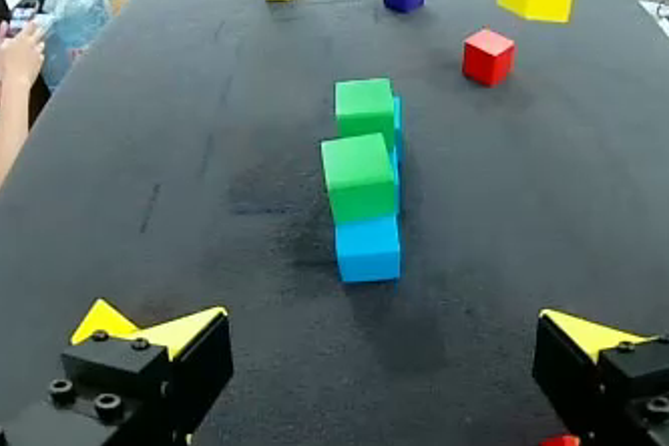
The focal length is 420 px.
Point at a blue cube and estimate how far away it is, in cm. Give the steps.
Pixel: (368, 248)
Edge pixels: (336, 252), (398, 247)
Apparent size = √((398 - 336)² + (252 - 247)²) = 62 px
True size ≈ 3.0 cm
Distance from the camera = focal length · true size / apparent size = 420 · 3.0 / 62 = 20.3 cm
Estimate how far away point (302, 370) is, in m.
0.186
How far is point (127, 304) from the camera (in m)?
0.206
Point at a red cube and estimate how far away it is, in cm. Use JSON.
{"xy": [489, 53], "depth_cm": 30.6}
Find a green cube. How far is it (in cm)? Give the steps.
Pixel: (358, 167)
Edge pixels: (353, 138), (366, 217)
Apparent size = √((366 - 353)² + (217 - 138)²) = 80 px
True size ≈ 3.9 cm
Distance from the camera = focal length · true size / apparent size = 420 · 3.9 / 80 = 20.5 cm
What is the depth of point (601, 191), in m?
0.253
